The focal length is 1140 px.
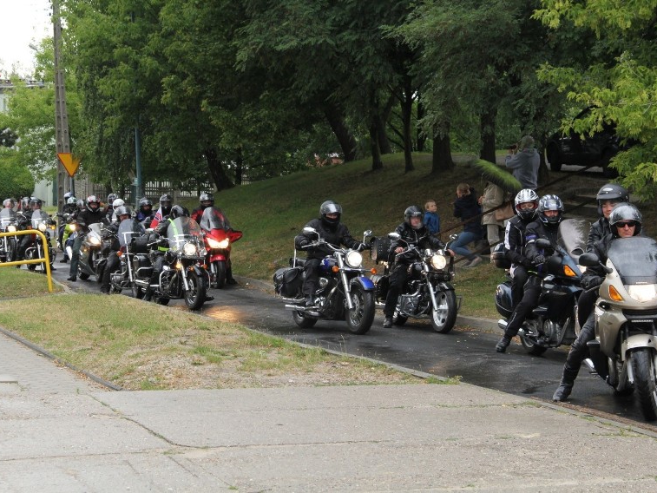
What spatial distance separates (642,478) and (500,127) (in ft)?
52.0

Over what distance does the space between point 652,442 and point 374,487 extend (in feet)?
7.61

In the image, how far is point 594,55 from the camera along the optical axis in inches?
698

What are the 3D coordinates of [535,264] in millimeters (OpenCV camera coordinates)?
(2215, 190, 12181)

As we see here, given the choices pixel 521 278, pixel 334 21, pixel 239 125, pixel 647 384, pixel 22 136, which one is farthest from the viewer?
pixel 22 136

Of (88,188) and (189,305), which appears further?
(88,188)

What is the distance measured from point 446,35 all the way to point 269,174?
37.7 metres

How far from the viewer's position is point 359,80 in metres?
25.9

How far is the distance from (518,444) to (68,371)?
15.6 ft

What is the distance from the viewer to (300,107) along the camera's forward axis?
1227 inches

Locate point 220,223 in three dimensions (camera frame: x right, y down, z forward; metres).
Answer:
(-2.01, -0.43, 21.19)

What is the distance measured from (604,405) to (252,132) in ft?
74.8

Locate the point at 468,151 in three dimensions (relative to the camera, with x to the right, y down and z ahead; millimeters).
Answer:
(6025, -4098, 49233)

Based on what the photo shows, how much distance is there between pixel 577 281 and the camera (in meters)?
11.9

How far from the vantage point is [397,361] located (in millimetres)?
12069

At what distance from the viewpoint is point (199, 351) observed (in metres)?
11.6

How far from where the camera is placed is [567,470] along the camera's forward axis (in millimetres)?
6715

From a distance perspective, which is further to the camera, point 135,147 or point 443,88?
point 135,147

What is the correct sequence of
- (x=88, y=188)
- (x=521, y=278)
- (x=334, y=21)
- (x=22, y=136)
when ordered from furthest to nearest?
(x=88, y=188) > (x=22, y=136) > (x=334, y=21) > (x=521, y=278)

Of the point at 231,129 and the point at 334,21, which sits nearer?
the point at 334,21

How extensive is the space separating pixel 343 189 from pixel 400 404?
989 inches

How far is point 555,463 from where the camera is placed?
6892mm

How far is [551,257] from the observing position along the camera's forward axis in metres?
11.8
